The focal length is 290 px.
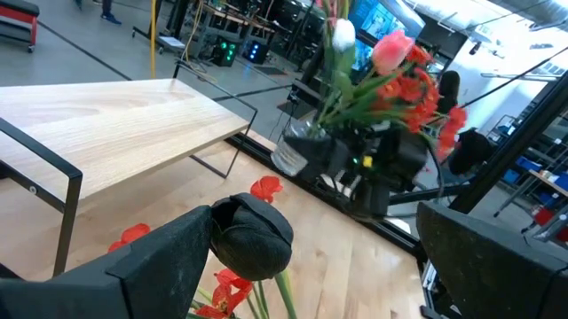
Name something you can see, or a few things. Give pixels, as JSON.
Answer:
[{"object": "red flowers", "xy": [232, 288]}]

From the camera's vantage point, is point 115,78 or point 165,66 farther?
point 165,66

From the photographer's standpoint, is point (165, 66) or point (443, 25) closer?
point (165, 66)

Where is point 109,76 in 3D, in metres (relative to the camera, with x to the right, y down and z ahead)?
(-1.694, -0.829, 2.732)

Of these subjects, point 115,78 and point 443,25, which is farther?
point 443,25

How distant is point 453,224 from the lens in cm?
8.6

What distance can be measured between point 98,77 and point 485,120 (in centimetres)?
458.6

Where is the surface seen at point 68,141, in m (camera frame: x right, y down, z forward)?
(-0.235, -0.023, 0.307)

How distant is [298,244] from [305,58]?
4644 mm

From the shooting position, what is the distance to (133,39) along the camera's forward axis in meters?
3.936

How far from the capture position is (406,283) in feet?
2.073

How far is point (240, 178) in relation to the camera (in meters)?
0.690

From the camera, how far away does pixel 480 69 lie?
437.2cm

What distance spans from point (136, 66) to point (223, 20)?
177.9cm

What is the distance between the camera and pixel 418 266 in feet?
2.373

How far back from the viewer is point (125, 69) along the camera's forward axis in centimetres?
292.8

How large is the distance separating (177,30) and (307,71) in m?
3.575

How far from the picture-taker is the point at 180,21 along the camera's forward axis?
4094 millimetres
